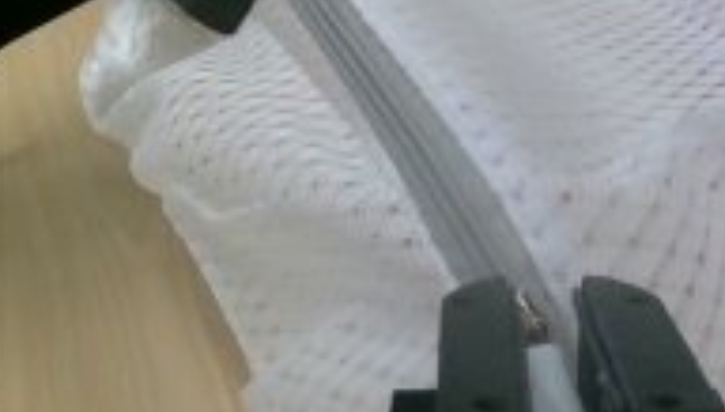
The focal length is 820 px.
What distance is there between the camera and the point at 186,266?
296 mm

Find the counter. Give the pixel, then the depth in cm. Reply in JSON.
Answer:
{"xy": [88, 357], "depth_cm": 28.4}

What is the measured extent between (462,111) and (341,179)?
0.090ft

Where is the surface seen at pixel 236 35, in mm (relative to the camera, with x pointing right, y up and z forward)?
(-30, 41, 215)

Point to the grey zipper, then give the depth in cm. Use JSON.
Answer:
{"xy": [375, 88], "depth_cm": 16.7}

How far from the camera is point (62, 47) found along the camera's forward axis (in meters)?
0.48

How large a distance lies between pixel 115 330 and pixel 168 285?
0.075 ft

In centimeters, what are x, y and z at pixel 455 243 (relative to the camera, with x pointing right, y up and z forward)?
(1.5, -0.6, 13.4)

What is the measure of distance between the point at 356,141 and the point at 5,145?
300 millimetres

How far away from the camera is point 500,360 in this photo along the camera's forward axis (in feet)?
0.28

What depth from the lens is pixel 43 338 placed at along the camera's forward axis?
301 mm

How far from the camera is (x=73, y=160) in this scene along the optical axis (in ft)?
1.25

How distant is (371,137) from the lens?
163 mm

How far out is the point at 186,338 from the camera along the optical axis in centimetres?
27.0

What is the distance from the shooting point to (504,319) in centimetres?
9.4

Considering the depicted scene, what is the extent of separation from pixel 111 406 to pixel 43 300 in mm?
71
